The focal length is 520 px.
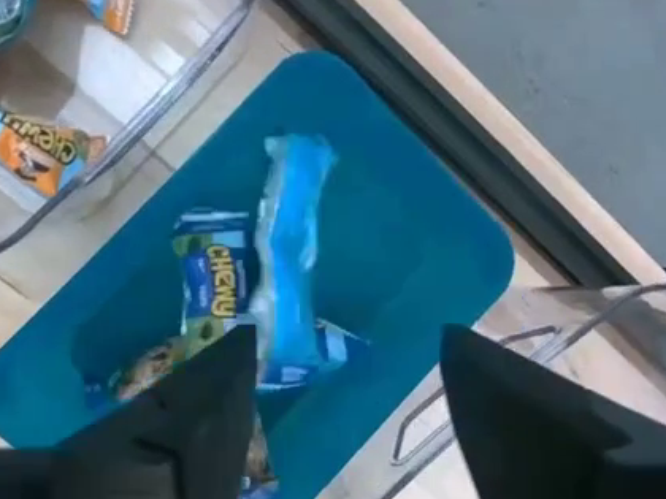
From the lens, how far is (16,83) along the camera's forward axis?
229mm

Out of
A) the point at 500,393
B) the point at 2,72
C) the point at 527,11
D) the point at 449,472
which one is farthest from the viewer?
the point at 527,11

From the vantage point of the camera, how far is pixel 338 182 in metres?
0.26

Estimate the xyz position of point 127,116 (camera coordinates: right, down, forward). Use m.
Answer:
(-0.098, -0.063, 0.241)

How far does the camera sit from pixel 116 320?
0.770 feet

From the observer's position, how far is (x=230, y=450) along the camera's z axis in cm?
8.1

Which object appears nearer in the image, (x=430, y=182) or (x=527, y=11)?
(x=430, y=182)

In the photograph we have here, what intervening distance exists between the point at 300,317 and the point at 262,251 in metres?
0.03

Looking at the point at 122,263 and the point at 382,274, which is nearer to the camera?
the point at 122,263

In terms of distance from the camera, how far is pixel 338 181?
0.856 ft

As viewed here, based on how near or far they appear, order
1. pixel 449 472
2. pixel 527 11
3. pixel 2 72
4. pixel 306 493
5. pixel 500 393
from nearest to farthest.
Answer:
pixel 500 393 < pixel 306 493 < pixel 2 72 < pixel 449 472 < pixel 527 11

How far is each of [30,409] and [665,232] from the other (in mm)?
1463

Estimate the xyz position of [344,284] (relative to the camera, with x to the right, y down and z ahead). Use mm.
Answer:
(6, 18, 265)

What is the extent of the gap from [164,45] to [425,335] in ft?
0.60

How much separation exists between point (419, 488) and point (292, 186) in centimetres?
17.7

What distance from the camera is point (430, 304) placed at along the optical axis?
24.8 centimetres

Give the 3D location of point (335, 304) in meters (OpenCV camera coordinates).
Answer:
(0.001, 0.028, 0.264)

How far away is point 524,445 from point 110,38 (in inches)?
9.66

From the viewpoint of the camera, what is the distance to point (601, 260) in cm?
28.4

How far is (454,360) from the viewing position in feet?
0.33

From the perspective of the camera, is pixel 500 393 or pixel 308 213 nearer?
pixel 500 393

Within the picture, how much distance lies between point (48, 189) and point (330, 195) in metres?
0.13

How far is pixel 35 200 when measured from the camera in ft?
0.76
